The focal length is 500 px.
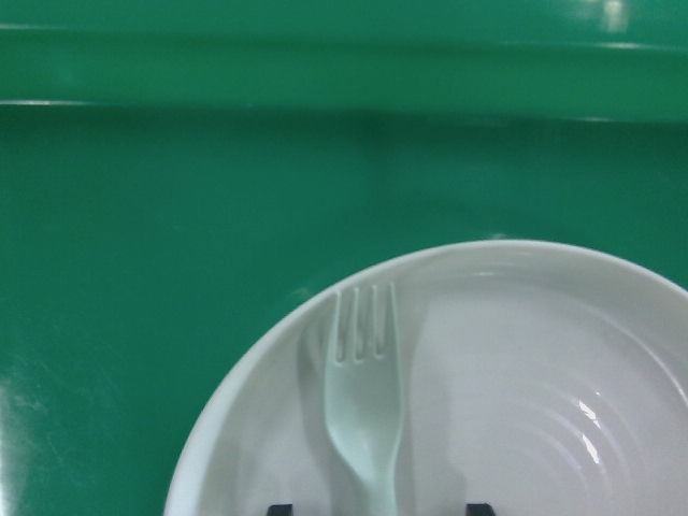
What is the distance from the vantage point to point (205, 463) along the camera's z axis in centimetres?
14.2

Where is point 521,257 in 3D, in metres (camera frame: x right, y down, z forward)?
(0.050, -0.001, 0.139)

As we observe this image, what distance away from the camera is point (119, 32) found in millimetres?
114

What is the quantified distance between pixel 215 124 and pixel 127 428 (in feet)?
0.308

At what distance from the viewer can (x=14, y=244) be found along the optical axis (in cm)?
14.4

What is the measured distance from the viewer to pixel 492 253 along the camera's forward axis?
13.9cm

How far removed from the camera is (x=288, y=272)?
0.146 metres

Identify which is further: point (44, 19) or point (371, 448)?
point (371, 448)

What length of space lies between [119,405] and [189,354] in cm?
2.7

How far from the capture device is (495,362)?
14.4 centimetres

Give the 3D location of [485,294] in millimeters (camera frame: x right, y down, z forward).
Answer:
(41, 10, 143)

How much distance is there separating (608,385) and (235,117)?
13.2 centimetres

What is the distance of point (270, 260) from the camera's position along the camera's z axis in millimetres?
145

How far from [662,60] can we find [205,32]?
115 mm

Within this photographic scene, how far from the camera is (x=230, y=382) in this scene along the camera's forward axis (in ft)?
0.475

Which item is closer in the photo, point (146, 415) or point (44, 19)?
point (44, 19)

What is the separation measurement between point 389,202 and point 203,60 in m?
0.061

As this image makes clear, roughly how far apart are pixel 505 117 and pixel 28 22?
12.1 cm

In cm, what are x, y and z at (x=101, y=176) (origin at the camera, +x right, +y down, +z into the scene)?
(-6.9, -2.4, 14.2)

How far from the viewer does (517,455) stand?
0.469 ft

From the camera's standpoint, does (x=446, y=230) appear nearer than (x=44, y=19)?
No
